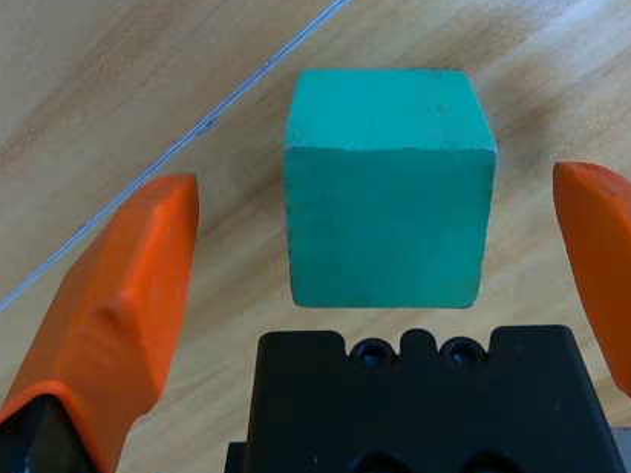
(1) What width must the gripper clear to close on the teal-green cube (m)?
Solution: 0.041 metres.
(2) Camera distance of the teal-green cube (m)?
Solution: 0.119 metres.
